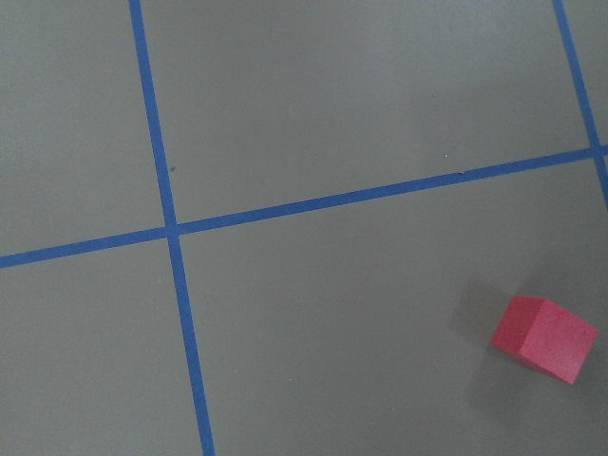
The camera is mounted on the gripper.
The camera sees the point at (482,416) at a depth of 15.4 inches.
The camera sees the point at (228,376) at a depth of 15.1 inches.
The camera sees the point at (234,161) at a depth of 15.9 inches.
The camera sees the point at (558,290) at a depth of 15.9 inches.
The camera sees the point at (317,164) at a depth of 16.0 inches.
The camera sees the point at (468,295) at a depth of 15.8 inches.
